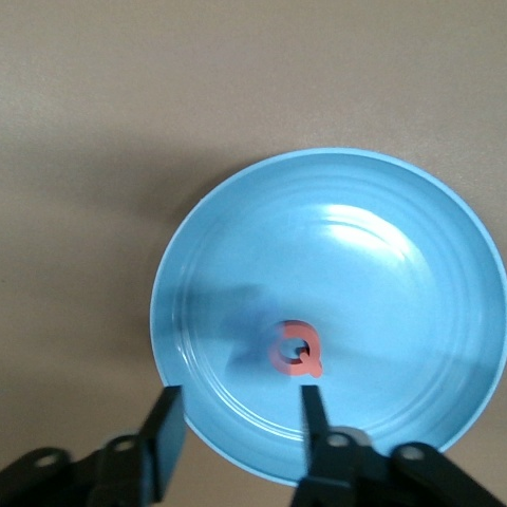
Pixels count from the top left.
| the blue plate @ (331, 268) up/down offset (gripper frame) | up: 4 cm |
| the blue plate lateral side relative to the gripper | right |
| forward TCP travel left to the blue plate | 8 cm |
